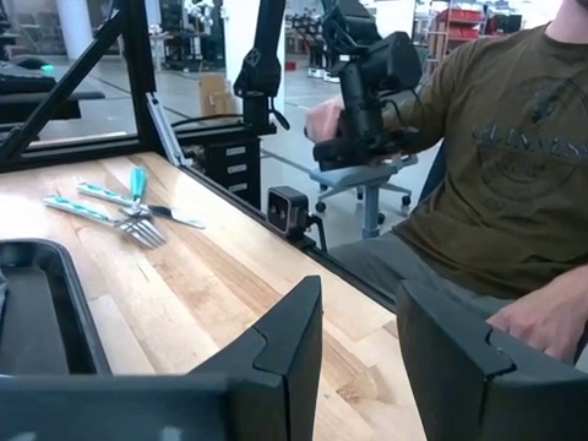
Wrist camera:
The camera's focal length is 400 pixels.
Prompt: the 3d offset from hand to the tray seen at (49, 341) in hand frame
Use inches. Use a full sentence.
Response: Expressed in the hand's own frame, the displacement to the tray seen at (49, 341) is 9.0 inches left, 5.4 inches down and 6.4 inches forward.

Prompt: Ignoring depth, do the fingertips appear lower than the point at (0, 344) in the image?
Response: No.

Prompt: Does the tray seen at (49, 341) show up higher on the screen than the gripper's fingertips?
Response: No.

